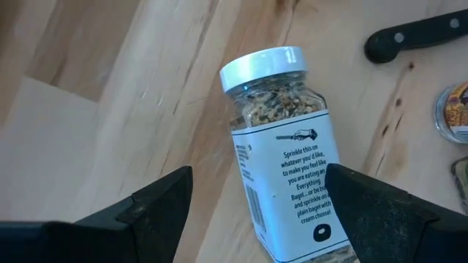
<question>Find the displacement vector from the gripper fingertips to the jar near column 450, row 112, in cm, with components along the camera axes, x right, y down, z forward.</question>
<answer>12.5, -3.2, 3.8</answer>
